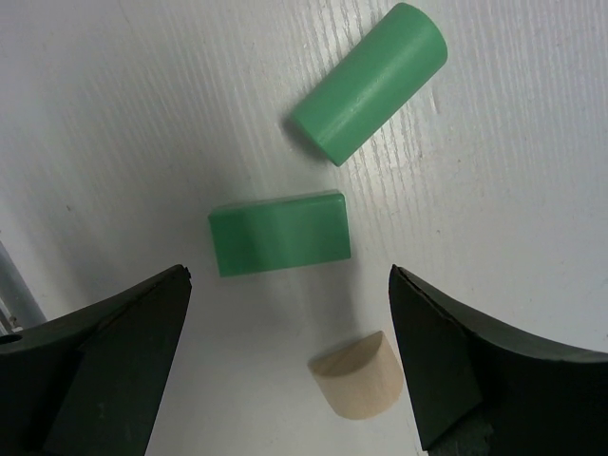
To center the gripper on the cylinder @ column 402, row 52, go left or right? right
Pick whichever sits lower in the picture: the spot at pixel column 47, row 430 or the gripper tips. the spot at pixel column 47, row 430
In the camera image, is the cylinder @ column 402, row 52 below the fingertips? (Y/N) N
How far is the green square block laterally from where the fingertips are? left 0.4 centimetres
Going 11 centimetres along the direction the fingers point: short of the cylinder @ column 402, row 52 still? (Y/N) N
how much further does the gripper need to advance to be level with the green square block 2.3 centimetres
